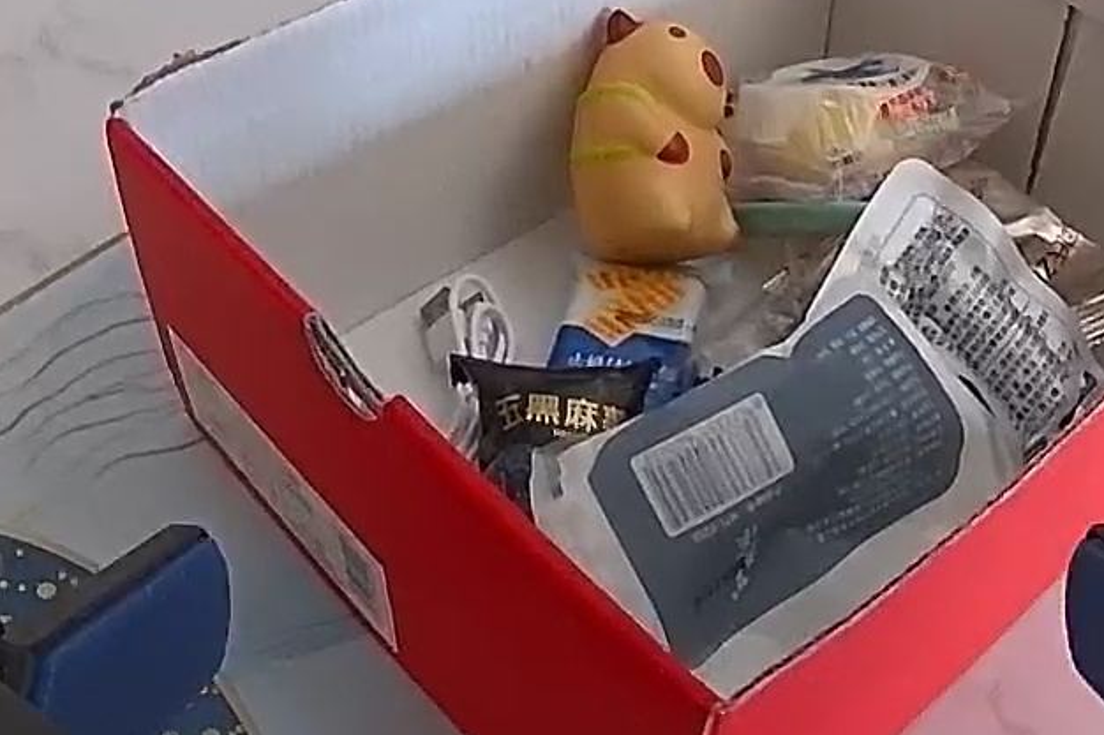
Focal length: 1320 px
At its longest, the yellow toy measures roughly 73 mm.
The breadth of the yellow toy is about 44 mm.
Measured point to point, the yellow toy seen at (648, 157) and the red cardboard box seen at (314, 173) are 95 mm apart.
